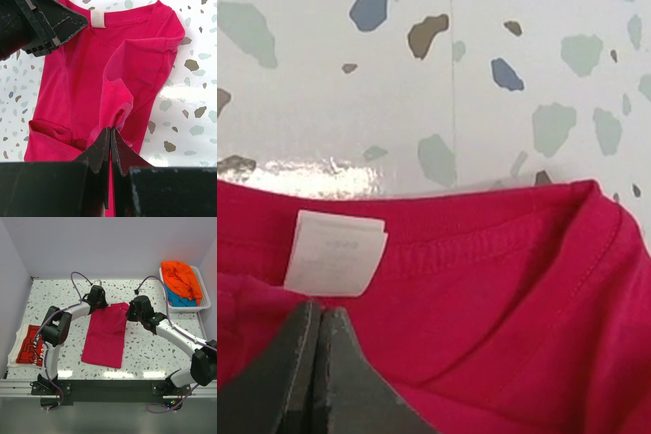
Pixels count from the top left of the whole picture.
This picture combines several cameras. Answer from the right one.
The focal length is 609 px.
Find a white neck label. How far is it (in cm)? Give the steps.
Position in the image: (334, 252)
Opposite edges: (292, 251), (379, 262)
Size in the image = √((379 − 292)² + (262 − 251)²) = 88 px
Real size ≈ 2.5 cm
Distance = focal length × real size / size in the image = 609 × 2.5 / 88 = 17.3 cm
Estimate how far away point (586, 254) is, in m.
0.214
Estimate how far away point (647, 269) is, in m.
0.220
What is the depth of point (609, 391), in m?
0.218
